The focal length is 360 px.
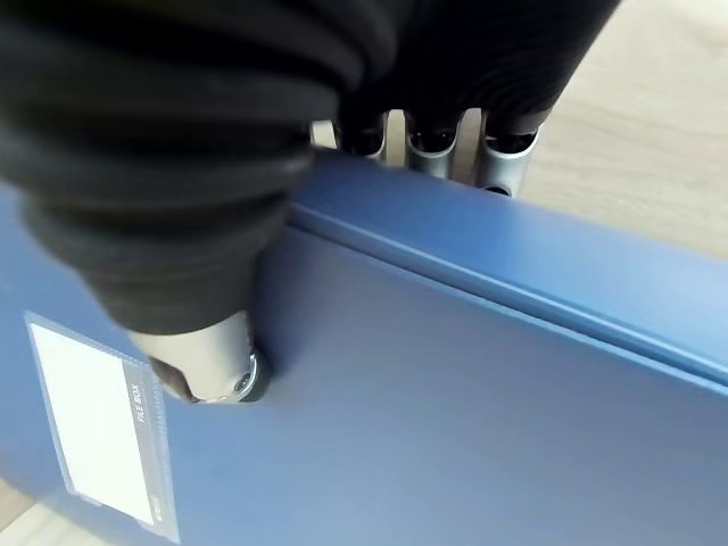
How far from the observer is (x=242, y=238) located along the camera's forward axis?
67mm

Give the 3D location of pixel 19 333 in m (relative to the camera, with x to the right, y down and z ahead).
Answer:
(-0.119, 0.015, 0.131)

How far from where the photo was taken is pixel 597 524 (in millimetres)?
88

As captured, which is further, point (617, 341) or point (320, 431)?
point (320, 431)

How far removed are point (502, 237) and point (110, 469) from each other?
183mm

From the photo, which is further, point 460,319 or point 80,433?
point 80,433

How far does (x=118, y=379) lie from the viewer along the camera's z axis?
0.123 m

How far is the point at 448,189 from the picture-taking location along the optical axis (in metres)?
0.098

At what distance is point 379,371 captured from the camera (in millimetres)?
91

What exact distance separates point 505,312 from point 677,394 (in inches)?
1.47

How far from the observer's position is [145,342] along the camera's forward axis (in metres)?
0.078

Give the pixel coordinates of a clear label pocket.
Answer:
(102,421)

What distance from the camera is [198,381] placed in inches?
3.34

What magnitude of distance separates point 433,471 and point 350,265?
0.203ft

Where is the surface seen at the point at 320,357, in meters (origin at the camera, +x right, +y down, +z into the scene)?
(-0.007, 0.018, 0.095)

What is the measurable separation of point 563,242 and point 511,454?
53 mm

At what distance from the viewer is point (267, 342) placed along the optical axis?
100mm

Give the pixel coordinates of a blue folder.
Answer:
(455, 387)
